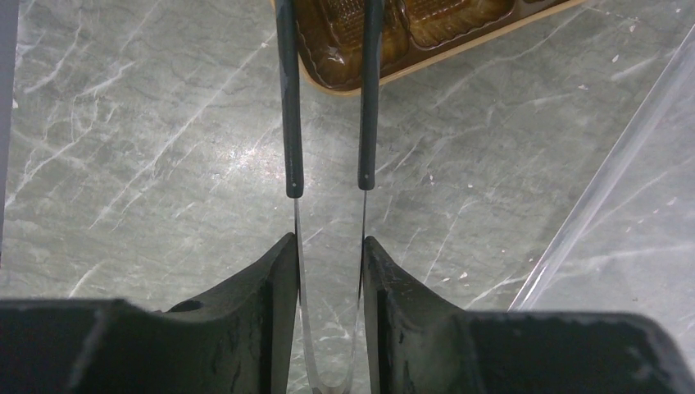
the golden-brown compartmented tray at (433, 28) lateral offset from jaws = Right: 2 inches
the golden-brown compartmented tray at (433, 28) approach-axis distance ahead of gripper = 4 inches
